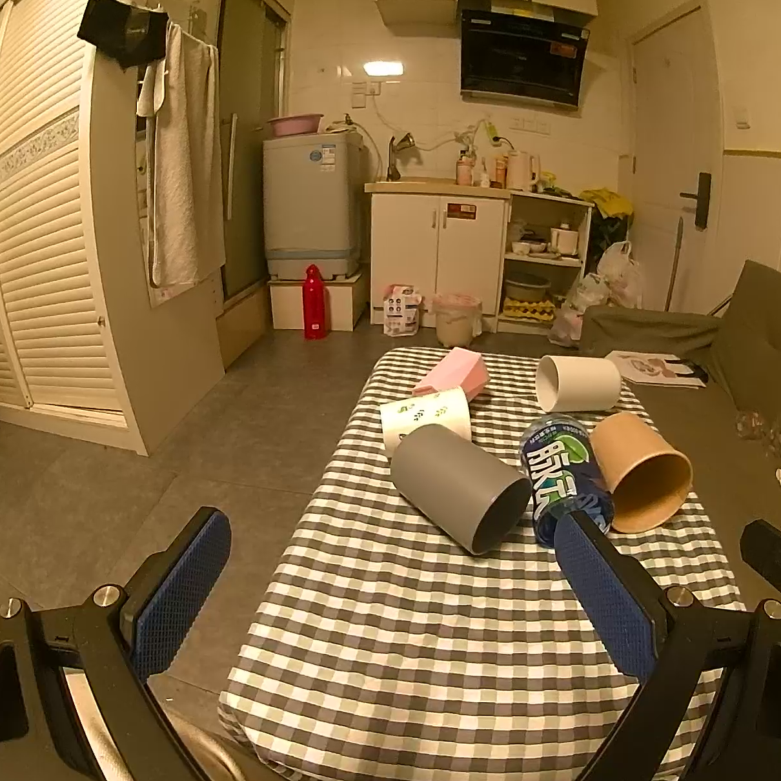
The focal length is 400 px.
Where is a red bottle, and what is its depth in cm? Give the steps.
Pixel: (313, 302)
Edges: (314, 264), (316, 339)
Size in pixels = √((316 - 314)² + (339 - 264)²) = 75 px
Actual size ≈ 38.8 cm
Depth = focal length · actual size / size in pixels = 400 · 38.8 / 75 = 206.9 cm
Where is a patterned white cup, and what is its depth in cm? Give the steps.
Pixel: (425, 419)
Edges: (382, 432), (469, 411)
Size in pixels = √((469 - 382)² + (432 - 411)²) = 89 px
Actual size ≈ 8.2 cm
Depth = focal length · actual size / size in pixels = 400 · 8.2 / 89 = 36.9 cm
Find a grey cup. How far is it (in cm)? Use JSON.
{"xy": [458, 484], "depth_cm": 27.2}
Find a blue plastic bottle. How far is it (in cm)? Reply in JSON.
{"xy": [565, 477], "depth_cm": 27.4}
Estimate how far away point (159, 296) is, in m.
1.13
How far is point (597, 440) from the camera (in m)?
0.33
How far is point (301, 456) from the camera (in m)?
1.21
